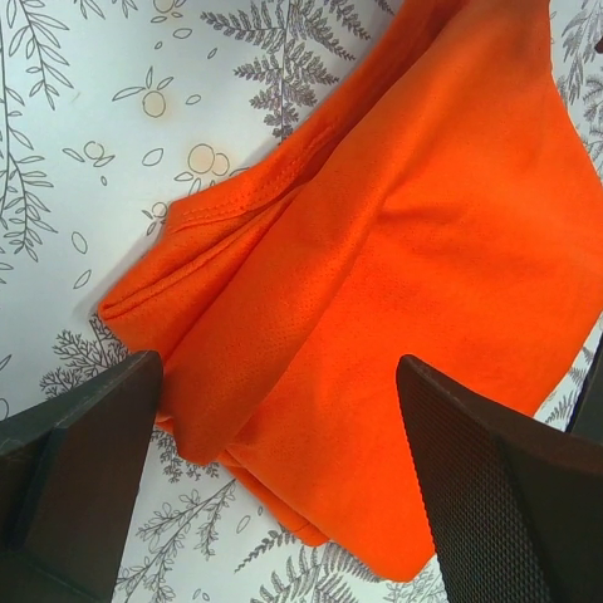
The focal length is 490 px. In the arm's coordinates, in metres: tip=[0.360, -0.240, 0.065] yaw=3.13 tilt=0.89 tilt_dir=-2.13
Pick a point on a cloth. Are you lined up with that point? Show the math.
Cloth: at (318, 231)
Going straight down, the gripper lands at: (268, 362)
Error right in the image ~ 0.023 m
Error up in the image ~ 0.039 m
Image right, in the arm's axes = (cos(yaw), sin(yaw)) = (cos(3.13), sin(3.13)) = (-1.000, 0.012)
Image up, in the arm's axes = (-sin(yaw), cos(yaw)) = (-0.012, -1.000)
Move = error right * image right + error up * image up = 0.023 * (-1.000, 0.012) + 0.039 * (-0.012, -1.000) = (-0.023, -0.039) m
Goal = tip + move = (0.360, -0.240) + (-0.023, -0.039) = (0.337, -0.279) m
Length of the move = sqrt((-0.023)**2 + (-0.039)**2) = 0.045 m
Lined up (within 0.02 m)? 0.045 >= 0.02, so no
